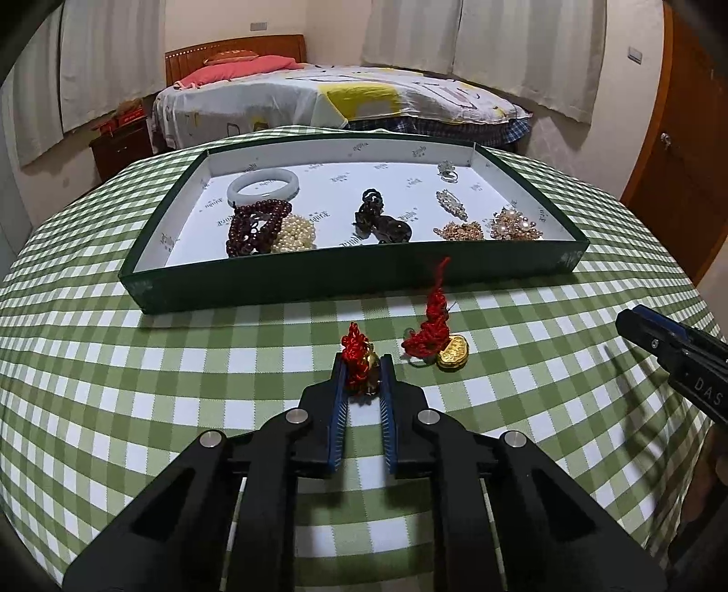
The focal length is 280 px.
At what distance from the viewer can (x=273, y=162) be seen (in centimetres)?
28.0

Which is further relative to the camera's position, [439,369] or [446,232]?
[446,232]

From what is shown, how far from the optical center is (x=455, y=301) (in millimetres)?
165

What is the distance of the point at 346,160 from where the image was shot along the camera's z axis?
0.30m

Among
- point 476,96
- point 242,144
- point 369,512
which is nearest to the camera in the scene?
point 369,512

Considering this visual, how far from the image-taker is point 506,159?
374 mm

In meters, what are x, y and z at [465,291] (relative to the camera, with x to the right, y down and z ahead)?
(0.065, -0.001, 0.171)

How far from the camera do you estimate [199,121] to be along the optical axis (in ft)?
2.73

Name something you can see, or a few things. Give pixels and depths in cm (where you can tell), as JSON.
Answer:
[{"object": "gold ingot", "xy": [438, 337], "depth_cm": 13.6}, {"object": "green jewelry tray", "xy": [319, 283], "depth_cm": 14.9}, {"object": "wooden door", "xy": [683, 137]}, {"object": "bed", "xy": [341, 100], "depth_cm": 46.4}, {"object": "white bangle", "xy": [264, 188]}]

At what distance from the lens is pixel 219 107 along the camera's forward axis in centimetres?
68.7

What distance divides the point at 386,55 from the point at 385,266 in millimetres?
2167

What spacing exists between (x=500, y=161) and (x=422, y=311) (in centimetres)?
23.0

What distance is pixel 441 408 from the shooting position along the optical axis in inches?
4.69

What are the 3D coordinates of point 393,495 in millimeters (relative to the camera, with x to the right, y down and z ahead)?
(12, 81, 92)

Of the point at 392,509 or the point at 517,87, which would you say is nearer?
the point at 392,509

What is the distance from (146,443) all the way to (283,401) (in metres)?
0.08

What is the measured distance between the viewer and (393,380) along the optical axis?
3.90 inches

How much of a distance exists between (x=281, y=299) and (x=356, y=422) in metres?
0.08
